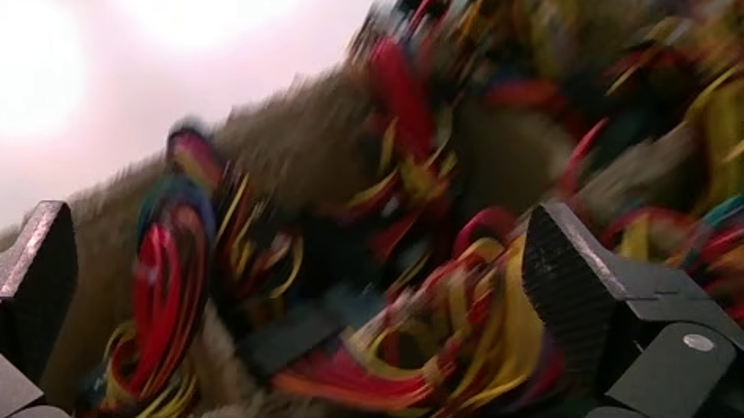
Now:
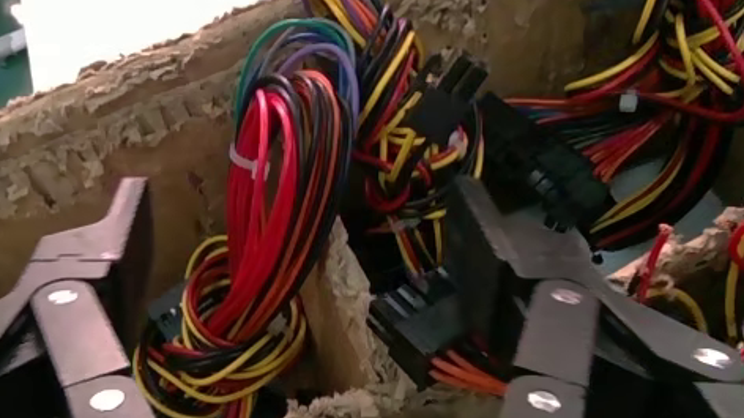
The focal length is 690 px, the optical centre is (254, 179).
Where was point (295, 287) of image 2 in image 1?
[184, 352]
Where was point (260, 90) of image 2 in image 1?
[153, 226]
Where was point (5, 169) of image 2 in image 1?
out of view
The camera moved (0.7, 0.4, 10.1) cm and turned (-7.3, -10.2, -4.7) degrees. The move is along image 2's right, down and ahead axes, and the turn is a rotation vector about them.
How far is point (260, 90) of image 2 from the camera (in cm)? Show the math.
Same point in image 1: (153, 226)
Lens distortion: small
With the camera's turn undone = (153, 226) rotated by (7.3, 10.2, 4.7) degrees = (277, 134)
Disparity in y = 134 - 90 = 44 px
Pixels from centre = 134 - 179 = -45 px
Depth = (focal length * move down - pixels from centre * move ahead) / disparity = (690 * 0.4 - (-45) * 10.1) / 44 = (276 - (-454.5)) / 44 = 730.5 / 44 = 16.6 cm
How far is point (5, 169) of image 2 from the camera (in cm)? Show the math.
Same point in image 1: out of view, so can't triangulate
Depth ≈ 19.9 cm
